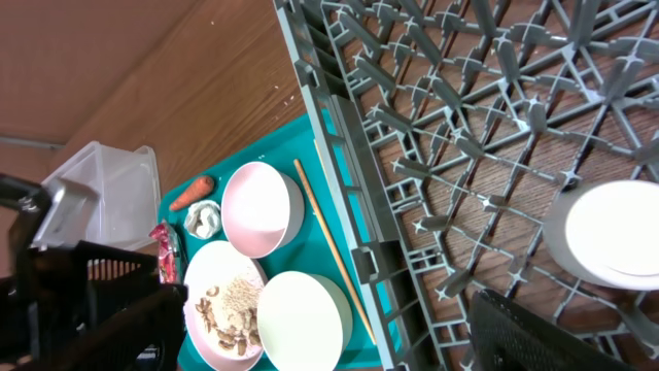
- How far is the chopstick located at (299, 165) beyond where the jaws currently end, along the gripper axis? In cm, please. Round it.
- 34 centimetres in the pointing direction.
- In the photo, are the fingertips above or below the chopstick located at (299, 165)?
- The fingertips appear below the chopstick located at (299, 165) in the photo.
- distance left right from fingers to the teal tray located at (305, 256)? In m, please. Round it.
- 0.03 metres left or so.
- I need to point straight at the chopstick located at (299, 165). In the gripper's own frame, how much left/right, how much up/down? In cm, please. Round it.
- The in-plane displacement from the gripper axis to the chopstick located at (299, 165) amounts to 4 centimetres left and 9 centimetres down.
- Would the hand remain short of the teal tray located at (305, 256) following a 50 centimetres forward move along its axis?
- No.
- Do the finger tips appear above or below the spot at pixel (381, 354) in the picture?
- In the picture, the finger tips are above the spot at pixel (381, 354).
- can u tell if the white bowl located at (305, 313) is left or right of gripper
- Left for the white bowl located at (305, 313).
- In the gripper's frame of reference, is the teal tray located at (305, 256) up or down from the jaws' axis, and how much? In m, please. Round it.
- The up/down offset of the teal tray located at (305, 256) from the tool axis, in the gripper frame, is 0.19 metres down.
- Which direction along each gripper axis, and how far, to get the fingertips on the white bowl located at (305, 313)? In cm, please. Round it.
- Go 3 centimetres left, 22 centimetres down and 21 centimetres forward.
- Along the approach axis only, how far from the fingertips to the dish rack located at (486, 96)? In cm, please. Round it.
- 25 centimetres ahead.
